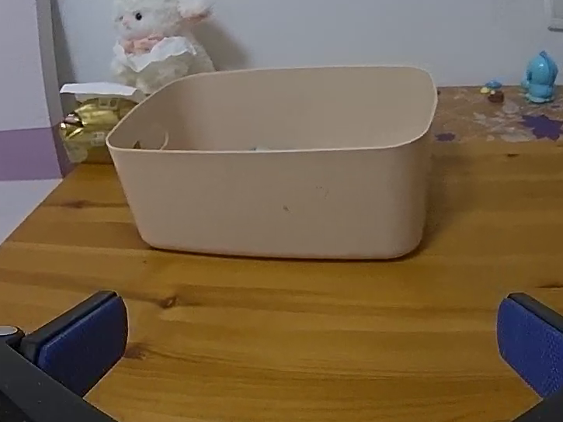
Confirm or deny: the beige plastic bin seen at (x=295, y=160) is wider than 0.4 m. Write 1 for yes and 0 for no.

0

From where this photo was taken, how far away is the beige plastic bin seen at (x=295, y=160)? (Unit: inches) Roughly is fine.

~18 in

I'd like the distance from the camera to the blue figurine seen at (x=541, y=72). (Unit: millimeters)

~749 mm

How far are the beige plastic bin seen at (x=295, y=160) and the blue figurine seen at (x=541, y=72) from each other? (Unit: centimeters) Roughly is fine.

~46 cm

